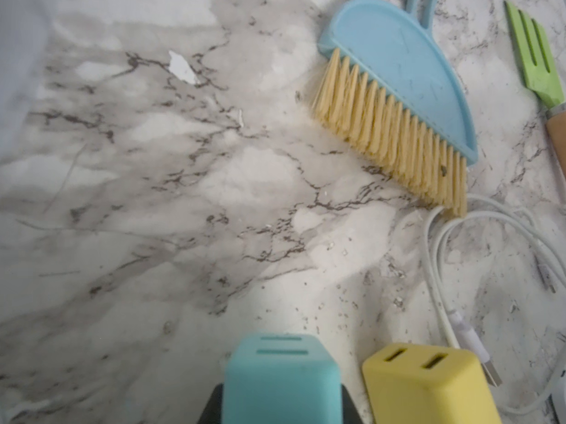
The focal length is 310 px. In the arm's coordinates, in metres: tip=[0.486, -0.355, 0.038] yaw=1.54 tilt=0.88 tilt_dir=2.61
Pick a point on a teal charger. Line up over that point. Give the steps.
Teal charger: pixel (281, 395)
Going straight down, the gripper lands at: (247, 385)
Gap right in the image ≈ -0.014 m (measured in the arm's xy plane; from this camera angle, the point appears right of the landing spot)
Gap up in the image ≈ 0.007 m (measured in the arm's xy plane; from this camera angle, the point appears below the landing spot)
Image right, in the arm's axes = (cos(yaw), sin(yaw)) = (cos(1.54), sin(1.54)) = (0.031, 1.000)
Image up, in the arm's axes = (-sin(yaw), cos(yaw)) = (-1.000, 0.031)
Move = gap right × image right + gap up × image up = -0.014 × (0.031, 1.000) + 0.007 × (-1.000, 0.031) = (-0.007, -0.014) m
Goal = tip + move = (0.486, -0.355) + (-0.007, -0.014) = (0.479, -0.369) m
Distance to move = √((-0.007)² + (-0.014)²) = 0.016 m
Lined up before the move (within 0.02 m)? 0.016 < 0.02, so yes
